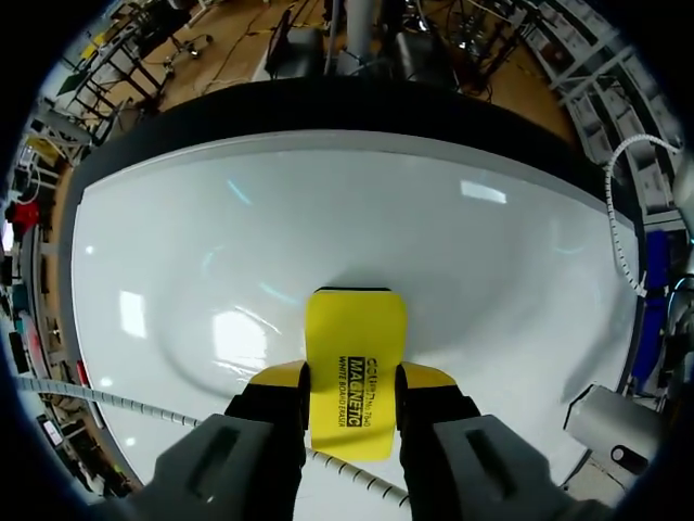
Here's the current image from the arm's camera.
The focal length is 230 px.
I'd like to know which is nearer the camera: the yellow eraser at 355,342 or the whiteboard at 455,240.
The yellow eraser
Is the spot at 309,140 in excess of 200 millimetres from the lens?
Nope
Could you estimate how far the spot at 229,198 is from the camera? A rough figure will do. Don't use digits.
One hundred thirty-two millimetres
Is the spot at 530,228 out past 64 millimetres from the camera?
Yep
Say how far the whiteboard at 455,240 is from the yellow eraser at 355,342. A rough figure will do. Don't use digits.
Ninety millimetres
How far is the spot at 310,141 from where the picture was taken? A rough figure will do. Don't use digits.
One hundred thirty-three millimetres
Quick one: depth of the spot at 384,264? A rough figure will do. Don't use digits.
One hundred thirty-three millimetres
